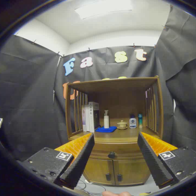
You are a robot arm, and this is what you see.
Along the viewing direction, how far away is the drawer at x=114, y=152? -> I'd estimate 37.3 cm.
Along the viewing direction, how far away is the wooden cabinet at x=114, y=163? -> I'd estimate 35.1 cm.
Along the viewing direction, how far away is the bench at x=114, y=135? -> I'd estimate 52.3 cm.
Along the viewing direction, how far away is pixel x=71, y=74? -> I'd estimate 135.3 cm.
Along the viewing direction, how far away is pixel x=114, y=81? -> I'd estimate 47.7 cm.
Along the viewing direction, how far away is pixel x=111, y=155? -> I'd estimate 34.7 cm.
